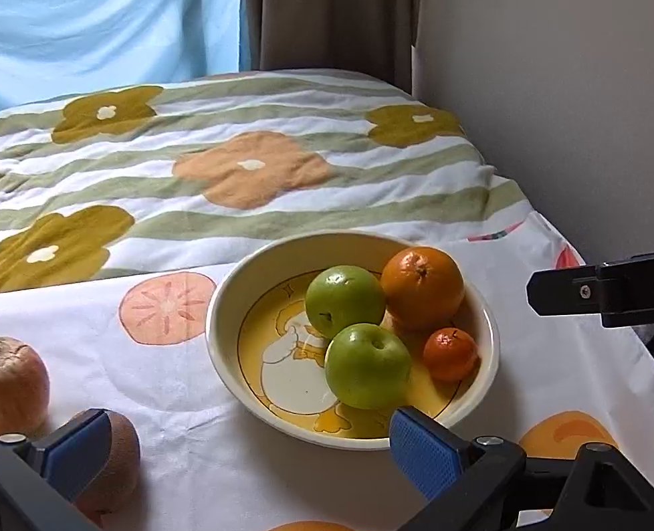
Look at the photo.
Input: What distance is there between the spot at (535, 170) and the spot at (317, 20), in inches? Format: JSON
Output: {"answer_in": 30.9}
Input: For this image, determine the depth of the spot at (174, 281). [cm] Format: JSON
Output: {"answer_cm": 40.2}
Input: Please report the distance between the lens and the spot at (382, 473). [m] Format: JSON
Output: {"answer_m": 0.283}
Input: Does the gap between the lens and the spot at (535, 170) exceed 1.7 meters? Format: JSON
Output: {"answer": false}
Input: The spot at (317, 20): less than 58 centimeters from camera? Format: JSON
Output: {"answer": false}
